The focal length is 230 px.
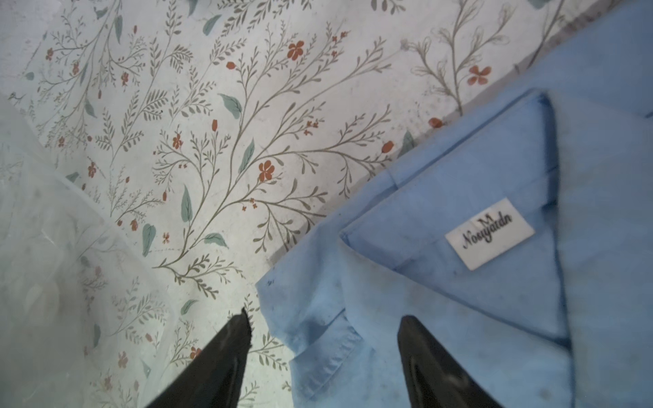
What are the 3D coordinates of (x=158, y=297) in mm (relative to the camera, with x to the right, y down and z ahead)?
(-161, 89, 222)

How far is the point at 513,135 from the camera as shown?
0.114 meters

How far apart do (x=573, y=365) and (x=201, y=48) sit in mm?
324

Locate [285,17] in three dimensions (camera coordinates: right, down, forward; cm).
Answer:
(-3.1, -13.8, 18.5)

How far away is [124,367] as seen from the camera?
235 mm

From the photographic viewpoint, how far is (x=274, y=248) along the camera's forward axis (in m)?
0.179

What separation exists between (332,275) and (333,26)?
0.168m

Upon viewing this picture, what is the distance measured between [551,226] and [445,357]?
88 mm

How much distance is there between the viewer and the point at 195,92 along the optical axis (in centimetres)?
21.6

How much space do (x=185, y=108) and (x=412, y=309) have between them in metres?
0.247

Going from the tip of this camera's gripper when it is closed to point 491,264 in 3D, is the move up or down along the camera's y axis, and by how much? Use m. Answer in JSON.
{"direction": "up", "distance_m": 0.020}

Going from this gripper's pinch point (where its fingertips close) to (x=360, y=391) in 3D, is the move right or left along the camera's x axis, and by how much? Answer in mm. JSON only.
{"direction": "right", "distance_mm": 21}

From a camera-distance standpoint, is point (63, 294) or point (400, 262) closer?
point (400, 262)

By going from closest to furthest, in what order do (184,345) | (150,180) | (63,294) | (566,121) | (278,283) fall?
(566,121) < (278,283) < (184,345) < (150,180) < (63,294)

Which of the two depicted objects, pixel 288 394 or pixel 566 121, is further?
pixel 288 394

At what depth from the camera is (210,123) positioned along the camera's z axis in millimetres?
208

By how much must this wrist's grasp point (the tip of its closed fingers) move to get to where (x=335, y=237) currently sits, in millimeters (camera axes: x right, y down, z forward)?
(7, -28, 49)

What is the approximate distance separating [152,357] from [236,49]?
0.924ft

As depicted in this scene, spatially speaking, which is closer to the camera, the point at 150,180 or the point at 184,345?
the point at 184,345

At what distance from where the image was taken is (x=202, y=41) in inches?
8.50

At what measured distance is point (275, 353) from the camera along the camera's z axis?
0.174 meters

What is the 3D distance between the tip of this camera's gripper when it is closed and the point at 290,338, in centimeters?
6.7

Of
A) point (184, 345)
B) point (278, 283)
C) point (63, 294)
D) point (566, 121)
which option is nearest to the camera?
point (566, 121)

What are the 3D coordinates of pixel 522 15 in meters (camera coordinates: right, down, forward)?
(0.114, -0.098, 0.130)

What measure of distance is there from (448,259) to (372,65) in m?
0.127

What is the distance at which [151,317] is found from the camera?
0.735 feet

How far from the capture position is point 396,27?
154 millimetres
